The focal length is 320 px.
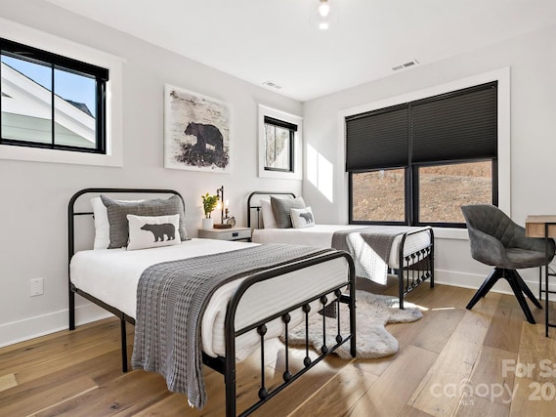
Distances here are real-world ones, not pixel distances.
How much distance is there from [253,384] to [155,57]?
123 inches

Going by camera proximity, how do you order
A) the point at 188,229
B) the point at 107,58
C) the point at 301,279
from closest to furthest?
the point at 301,279
the point at 107,58
the point at 188,229

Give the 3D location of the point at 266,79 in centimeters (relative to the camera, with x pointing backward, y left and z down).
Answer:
(-415, 15, -169)

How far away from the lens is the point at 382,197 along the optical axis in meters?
4.32

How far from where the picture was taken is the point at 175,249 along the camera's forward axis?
2380 mm

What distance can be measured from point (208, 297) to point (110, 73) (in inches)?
102

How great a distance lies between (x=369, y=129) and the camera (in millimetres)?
4336

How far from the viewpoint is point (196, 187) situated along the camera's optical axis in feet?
11.9

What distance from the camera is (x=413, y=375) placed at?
5.67 ft

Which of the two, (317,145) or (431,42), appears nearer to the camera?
(431,42)

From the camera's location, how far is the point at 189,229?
139 inches

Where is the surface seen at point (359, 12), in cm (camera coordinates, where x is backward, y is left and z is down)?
(-268, -70, -168)

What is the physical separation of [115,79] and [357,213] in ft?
11.0

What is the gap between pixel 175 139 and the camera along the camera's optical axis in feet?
11.1

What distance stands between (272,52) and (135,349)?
308 cm

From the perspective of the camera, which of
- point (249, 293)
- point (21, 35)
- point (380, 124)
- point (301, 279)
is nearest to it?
point (249, 293)

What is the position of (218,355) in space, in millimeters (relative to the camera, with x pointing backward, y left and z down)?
(-1242, 231, 574)

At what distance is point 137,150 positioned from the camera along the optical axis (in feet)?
10.2

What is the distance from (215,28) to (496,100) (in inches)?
116

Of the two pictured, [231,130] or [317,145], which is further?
[317,145]

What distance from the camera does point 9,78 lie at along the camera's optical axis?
247cm

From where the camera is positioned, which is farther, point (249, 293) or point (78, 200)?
point (78, 200)

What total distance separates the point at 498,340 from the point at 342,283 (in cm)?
121
